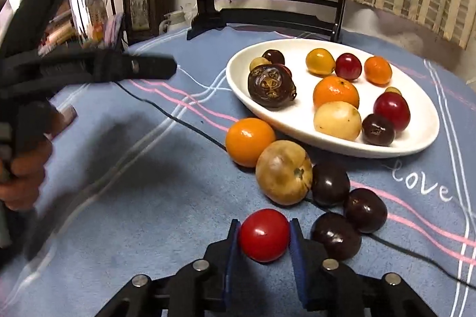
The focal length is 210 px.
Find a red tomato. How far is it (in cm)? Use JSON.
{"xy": [264, 235], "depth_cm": 10.6}
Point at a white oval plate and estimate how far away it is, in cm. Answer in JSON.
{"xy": [419, 144], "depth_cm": 13.7}
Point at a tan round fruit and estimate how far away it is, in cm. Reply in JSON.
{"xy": [283, 172], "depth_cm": 12.2}
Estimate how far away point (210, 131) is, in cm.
18.4
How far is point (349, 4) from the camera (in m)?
0.694
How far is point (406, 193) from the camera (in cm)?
14.2
